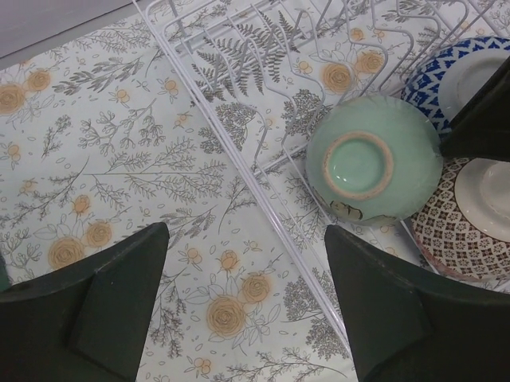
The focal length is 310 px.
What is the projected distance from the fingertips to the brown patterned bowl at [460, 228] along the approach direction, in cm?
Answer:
5.4
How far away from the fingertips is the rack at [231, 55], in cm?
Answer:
28.2
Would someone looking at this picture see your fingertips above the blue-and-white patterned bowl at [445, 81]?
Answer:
no
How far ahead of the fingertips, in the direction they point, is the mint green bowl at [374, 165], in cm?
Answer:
8.6
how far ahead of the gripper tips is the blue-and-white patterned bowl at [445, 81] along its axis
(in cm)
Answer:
16.8
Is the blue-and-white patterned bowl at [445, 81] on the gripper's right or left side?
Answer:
right
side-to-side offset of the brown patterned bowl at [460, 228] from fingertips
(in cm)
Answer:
16.8 to the right
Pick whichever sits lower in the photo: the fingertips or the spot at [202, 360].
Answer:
the spot at [202, 360]
